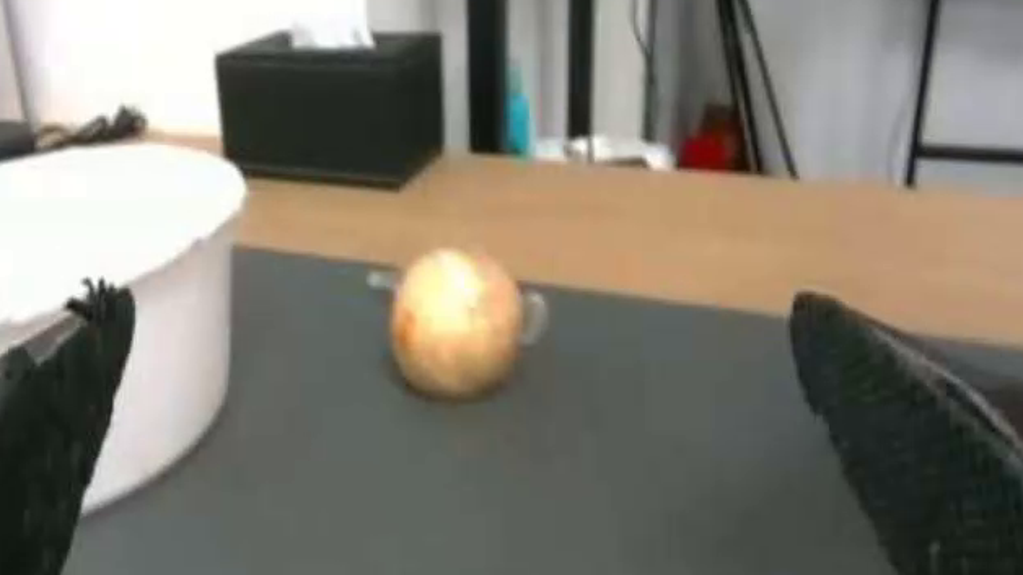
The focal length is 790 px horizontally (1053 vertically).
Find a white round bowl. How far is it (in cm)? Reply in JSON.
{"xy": [8, 266], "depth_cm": 50.2}
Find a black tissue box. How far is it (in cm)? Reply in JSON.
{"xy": [329, 108], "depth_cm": 75.1}
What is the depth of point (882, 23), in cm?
251.7
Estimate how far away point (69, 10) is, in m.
1.003
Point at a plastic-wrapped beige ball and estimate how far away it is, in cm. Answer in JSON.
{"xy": [455, 324], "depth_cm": 42.9}
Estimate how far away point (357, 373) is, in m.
0.482
